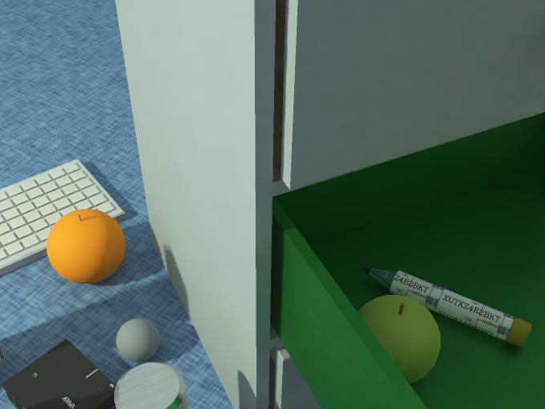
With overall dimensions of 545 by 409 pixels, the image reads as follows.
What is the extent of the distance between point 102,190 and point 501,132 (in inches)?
19.32

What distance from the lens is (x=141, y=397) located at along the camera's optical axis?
0.498m

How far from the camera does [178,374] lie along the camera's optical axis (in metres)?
0.515

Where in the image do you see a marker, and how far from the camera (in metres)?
(454,305), 0.501 metres

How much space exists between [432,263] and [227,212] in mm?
193

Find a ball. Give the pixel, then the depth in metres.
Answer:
[137, 340], 0.652 metres

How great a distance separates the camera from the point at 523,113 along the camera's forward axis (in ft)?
1.454

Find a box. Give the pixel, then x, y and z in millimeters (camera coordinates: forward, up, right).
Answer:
(62,395), at (617, -175, -192)

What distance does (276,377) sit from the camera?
0.534m

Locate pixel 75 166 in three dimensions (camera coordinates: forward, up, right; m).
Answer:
(0.879, 0.049, -0.256)

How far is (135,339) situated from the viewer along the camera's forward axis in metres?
0.652

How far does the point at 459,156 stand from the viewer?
1.923 ft

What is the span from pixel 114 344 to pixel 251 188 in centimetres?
36.5

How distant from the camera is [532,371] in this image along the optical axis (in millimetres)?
479

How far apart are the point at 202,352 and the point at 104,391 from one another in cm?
11.0

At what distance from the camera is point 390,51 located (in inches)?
14.02

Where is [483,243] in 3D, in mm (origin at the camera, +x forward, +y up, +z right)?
(574, -33, 180)
